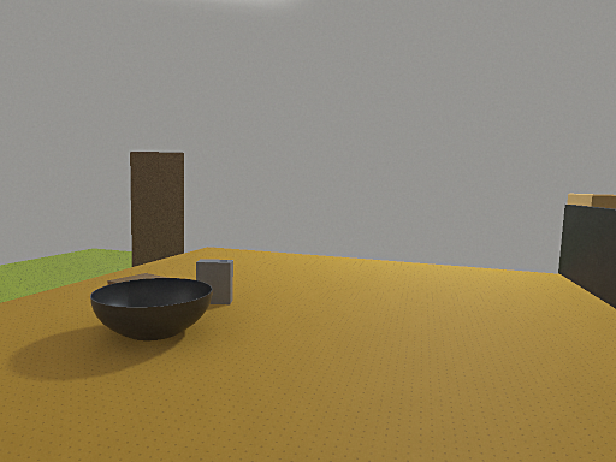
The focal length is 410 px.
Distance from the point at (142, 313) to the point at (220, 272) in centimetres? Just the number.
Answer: 22.7
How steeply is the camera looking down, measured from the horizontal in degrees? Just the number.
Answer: 6
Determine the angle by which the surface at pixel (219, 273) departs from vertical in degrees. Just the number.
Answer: 0
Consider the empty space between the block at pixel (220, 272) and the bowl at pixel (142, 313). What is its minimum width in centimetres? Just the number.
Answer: 6.1
